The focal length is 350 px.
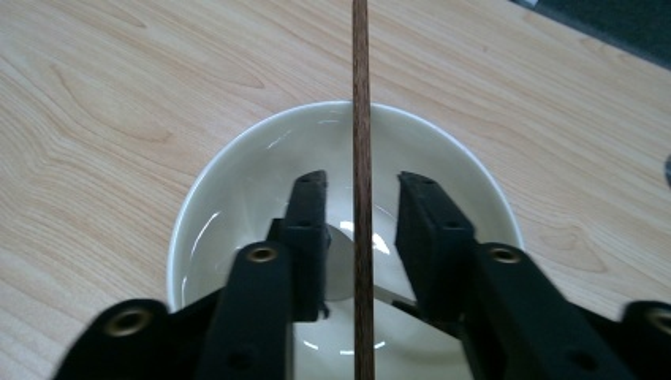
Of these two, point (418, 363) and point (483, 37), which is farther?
point (483, 37)

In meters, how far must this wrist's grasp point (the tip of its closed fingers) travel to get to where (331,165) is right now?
0.06

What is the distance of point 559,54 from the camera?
0.830ft

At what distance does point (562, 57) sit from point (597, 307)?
177 millimetres

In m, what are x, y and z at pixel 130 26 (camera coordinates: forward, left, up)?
(0.238, 0.142, 0.114)

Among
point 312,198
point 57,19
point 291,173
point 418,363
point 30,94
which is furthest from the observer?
point 57,19

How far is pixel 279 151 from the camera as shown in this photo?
147 millimetres

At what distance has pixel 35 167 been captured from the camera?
0.636 feet

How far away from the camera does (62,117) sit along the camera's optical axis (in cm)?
20.7

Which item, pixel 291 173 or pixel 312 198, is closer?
pixel 312 198

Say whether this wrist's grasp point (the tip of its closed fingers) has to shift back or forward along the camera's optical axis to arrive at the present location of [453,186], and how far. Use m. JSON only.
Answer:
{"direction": "forward", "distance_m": 0.030}

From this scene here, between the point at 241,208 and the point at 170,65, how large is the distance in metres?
0.14

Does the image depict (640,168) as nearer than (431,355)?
No

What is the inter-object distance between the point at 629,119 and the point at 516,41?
9.3 centimetres

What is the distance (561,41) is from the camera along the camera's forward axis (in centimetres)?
25.8

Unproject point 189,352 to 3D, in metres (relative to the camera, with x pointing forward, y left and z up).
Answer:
(0.062, 0.026, -0.029)

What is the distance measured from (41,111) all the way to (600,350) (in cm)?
27.8

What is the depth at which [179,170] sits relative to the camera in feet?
0.65

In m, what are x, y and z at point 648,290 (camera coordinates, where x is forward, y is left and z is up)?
(0.188, -0.172, -0.056)

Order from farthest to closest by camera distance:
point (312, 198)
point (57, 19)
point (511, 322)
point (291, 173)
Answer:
point (57, 19) → point (291, 173) → point (312, 198) → point (511, 322)

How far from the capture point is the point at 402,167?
15.8 cm

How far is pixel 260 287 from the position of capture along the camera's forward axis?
0.06 m

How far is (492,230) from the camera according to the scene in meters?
0.13

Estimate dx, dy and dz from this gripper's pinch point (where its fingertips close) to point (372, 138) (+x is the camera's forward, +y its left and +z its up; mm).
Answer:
(38, -8, 29)

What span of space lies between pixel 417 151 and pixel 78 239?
7.03 inches

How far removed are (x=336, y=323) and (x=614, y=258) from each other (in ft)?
0.53

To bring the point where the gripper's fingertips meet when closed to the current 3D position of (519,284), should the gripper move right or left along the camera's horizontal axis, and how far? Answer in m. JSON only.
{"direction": "right", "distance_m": 0.025}
